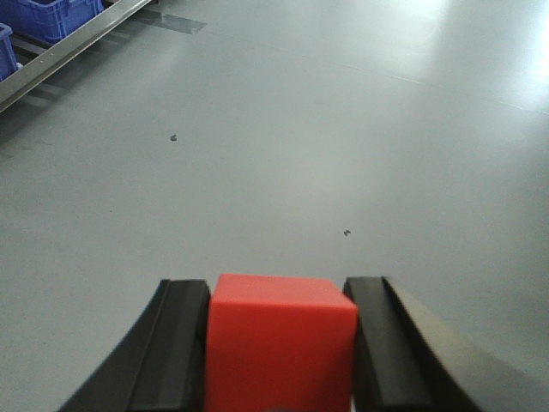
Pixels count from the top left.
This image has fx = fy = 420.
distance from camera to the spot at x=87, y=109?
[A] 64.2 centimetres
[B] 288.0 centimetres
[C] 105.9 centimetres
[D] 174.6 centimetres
[D]
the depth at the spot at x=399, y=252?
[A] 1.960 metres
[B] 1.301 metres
[B]
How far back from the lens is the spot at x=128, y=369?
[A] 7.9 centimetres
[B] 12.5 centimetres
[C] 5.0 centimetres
[A]
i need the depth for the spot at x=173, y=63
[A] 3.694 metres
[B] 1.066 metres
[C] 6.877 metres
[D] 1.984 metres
[D]
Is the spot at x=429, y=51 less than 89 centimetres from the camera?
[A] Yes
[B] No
[B]
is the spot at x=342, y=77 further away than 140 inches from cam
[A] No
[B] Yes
[A]
